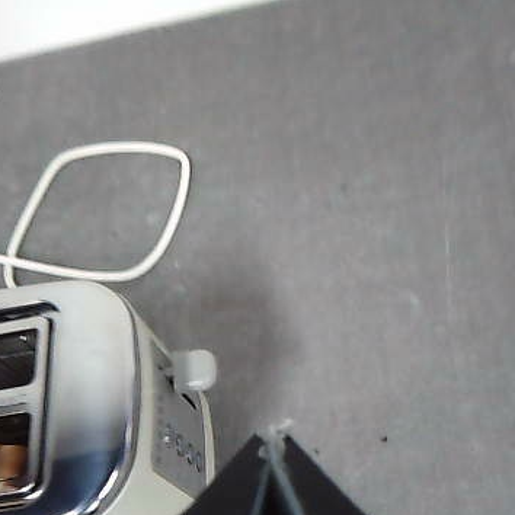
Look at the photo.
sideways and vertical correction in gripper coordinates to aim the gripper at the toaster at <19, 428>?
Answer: left: 5.7 in, then down: 4.6 in
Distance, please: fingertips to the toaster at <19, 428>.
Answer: roughly 10.9 in
